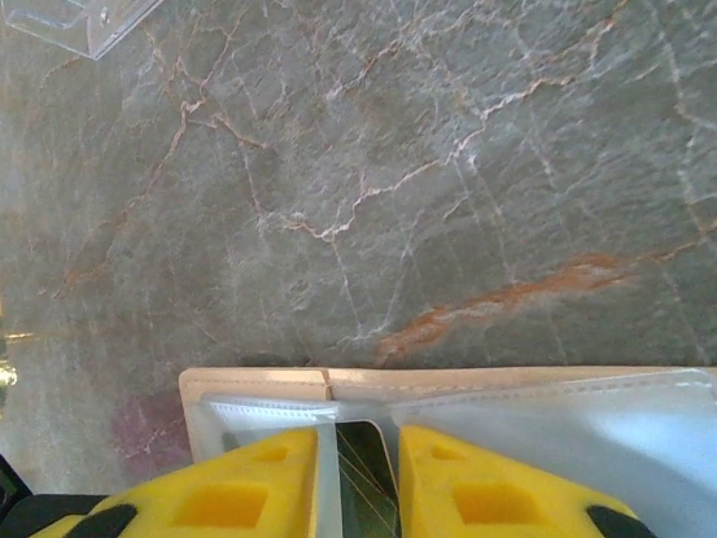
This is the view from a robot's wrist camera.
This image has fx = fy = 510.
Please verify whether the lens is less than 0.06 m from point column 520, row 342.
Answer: No.
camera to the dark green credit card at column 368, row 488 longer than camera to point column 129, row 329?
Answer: No.
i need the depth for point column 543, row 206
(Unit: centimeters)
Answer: 8.3
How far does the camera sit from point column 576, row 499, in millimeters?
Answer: 66
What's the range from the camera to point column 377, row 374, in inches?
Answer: 4.3
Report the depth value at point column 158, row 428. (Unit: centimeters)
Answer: 18.1
